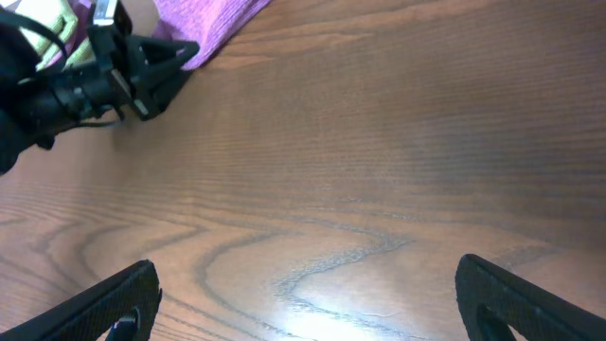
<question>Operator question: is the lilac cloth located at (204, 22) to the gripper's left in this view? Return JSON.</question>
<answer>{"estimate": true}</answer>
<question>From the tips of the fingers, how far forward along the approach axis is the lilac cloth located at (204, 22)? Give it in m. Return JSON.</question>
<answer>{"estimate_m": 0.33}</answer>
